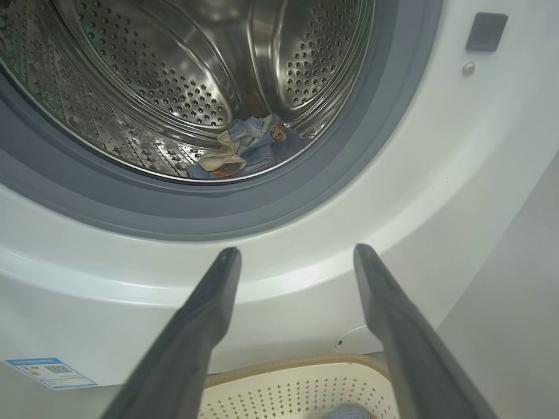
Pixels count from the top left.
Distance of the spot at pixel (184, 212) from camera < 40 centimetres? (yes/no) yes
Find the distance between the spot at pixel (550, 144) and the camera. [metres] 0.193 metres
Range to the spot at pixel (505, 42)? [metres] 0.159 metres
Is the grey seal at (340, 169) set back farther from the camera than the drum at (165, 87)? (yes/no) no
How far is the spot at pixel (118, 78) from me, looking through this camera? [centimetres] 45.9 centimetres
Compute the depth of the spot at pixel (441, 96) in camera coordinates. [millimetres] 183 millimetres
